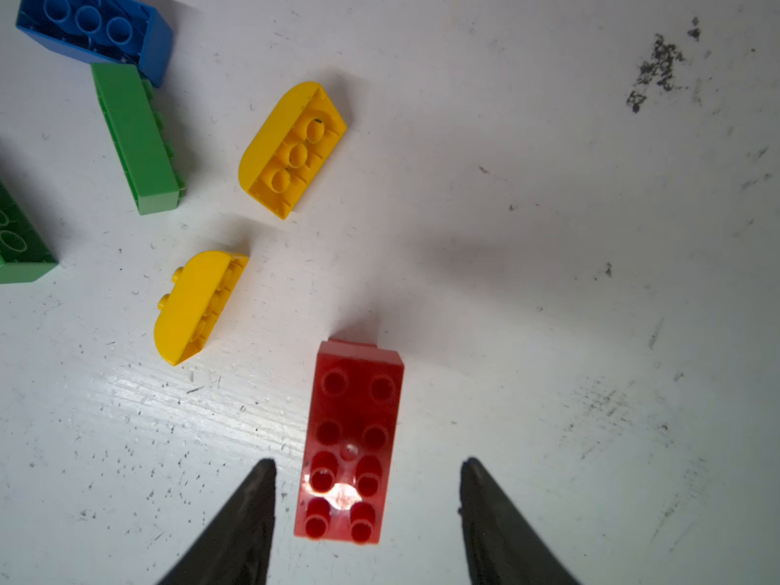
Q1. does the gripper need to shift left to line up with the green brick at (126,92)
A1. yes

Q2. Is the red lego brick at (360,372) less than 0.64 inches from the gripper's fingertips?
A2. no

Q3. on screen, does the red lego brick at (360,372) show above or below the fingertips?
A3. above

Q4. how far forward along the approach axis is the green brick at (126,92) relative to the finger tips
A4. 5.0 inches

